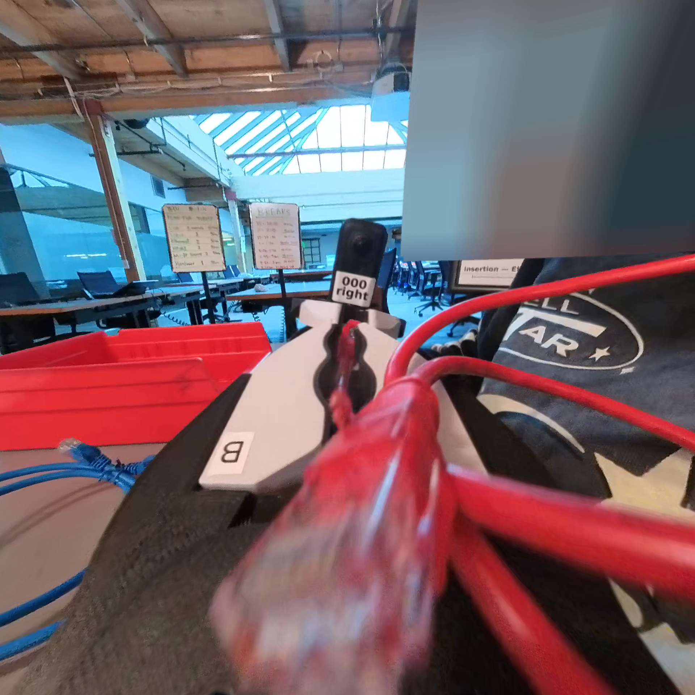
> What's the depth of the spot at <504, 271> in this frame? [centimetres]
64.9 centimetres
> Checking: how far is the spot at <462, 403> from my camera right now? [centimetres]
8.3 centimetres
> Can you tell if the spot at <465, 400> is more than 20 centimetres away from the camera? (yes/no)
no
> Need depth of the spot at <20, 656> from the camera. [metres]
0.150 metres
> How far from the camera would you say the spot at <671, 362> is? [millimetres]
139 millimetres
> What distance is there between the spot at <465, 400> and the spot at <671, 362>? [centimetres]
13.3 centimetres
